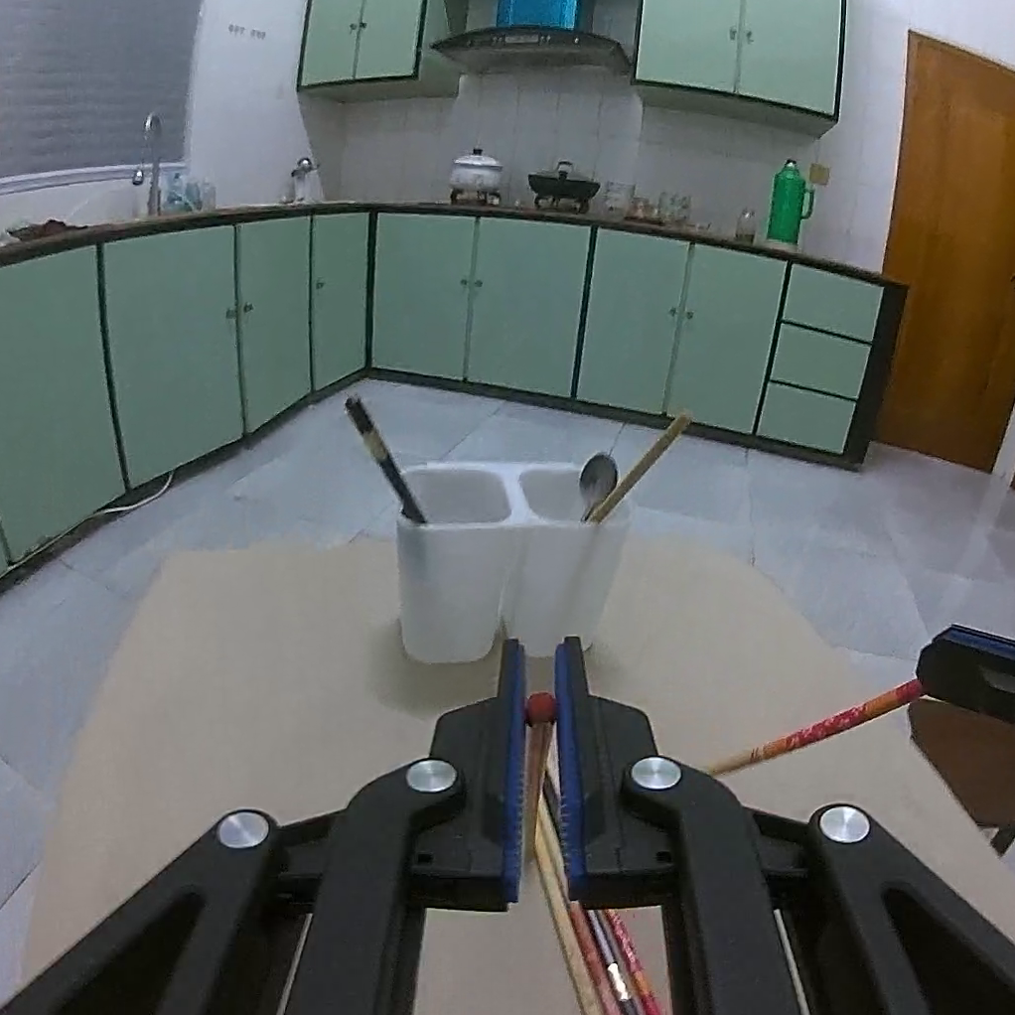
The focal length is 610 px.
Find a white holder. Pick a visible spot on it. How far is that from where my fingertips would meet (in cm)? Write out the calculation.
Where the fingertips would meet: pixel (535, 657), depth ≈ 13.1 cm
White holder: pixel (509, 577), depth ≈ 38.6 cm
Forward = object depth - fingertip depth = 38.6 - 13.1 = 25.5 cm
Right of the fingertips ≈ -1.7 cm
Down from the fingertips ≈ 1.5 cm
Total distance = √(forward² + right² + down²) = √(25.5² + (-1.7)² + 1.5²) = 25.6 cm
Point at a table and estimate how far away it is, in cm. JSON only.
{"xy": [240, 717], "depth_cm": 33.9}
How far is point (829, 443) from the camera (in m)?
2.157
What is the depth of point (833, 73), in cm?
162.7
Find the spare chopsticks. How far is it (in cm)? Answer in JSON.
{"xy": [617, 986], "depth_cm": 21.6}
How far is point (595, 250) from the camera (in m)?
2.116
